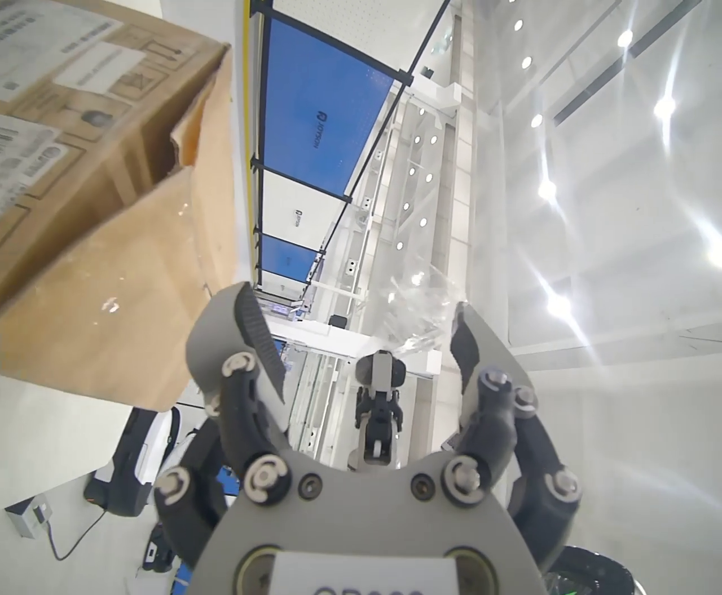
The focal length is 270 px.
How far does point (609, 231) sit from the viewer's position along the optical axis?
521.1cm

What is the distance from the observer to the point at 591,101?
18.750ft

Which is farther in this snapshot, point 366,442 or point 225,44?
point 366,442

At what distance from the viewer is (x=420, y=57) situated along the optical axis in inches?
69.46

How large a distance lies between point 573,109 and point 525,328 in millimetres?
5459

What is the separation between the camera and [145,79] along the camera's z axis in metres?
0.147

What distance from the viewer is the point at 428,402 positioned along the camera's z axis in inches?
269.44

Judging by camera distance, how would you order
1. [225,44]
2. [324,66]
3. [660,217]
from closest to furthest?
[225,44] < [324,66] < [660,217]

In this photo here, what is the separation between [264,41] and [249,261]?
9.905 feet

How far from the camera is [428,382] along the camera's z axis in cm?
704.8

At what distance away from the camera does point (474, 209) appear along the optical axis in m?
8.068

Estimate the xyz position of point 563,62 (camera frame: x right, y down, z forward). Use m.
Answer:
(4.903, -5.927, 6.175)

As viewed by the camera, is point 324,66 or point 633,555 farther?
point 633,555

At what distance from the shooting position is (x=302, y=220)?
3.556 m

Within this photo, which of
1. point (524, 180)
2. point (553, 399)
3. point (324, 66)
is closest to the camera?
point (324, 66)

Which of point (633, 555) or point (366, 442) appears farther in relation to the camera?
point (633, 555)

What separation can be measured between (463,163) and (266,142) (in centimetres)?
739.0

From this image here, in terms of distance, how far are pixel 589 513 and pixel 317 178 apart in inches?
278.75

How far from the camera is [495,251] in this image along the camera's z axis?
7197 mm

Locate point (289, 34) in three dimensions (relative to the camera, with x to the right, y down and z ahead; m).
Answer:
(-0.556, -1.844, 1.771)

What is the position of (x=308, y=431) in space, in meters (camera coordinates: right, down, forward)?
(-1.866, 4.168, 8.269)

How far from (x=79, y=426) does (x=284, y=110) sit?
2650 mm

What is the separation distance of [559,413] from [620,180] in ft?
16.206
